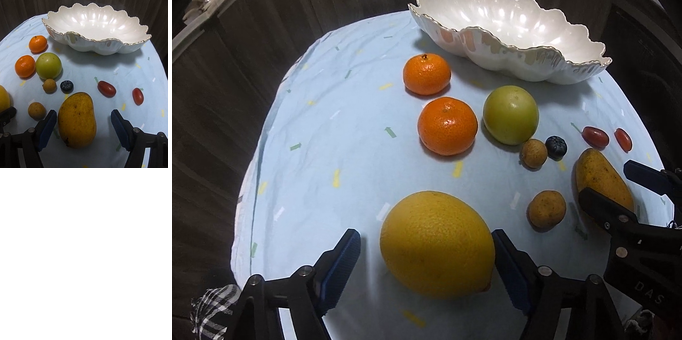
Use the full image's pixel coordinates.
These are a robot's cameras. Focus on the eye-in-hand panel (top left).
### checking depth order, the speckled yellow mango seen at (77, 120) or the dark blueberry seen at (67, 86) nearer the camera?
Comparing how far the speckled yellow mango seen at (77, 120) and the dark blueberry seen at (67, 86) are from the camera, the nearer is the speckled yellow mango.

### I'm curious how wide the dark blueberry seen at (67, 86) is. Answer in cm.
The width of the dark blueberry seen at (67, 86) is 2.1 centimetres.

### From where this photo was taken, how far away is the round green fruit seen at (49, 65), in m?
From the viewpoint of this photo, the round green fruit seen at (49, 65) is 0.142 metres away.

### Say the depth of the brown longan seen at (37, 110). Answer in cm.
Measured from the camera, the brown longan seen at (37, 110) is 11.9 centimetres away.

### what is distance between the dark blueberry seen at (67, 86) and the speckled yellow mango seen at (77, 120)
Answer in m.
Straight-line distance, the dark blueberry seen at (67, 86) to the speckled yellow mango seen at (77, 120): 0.065 metres.

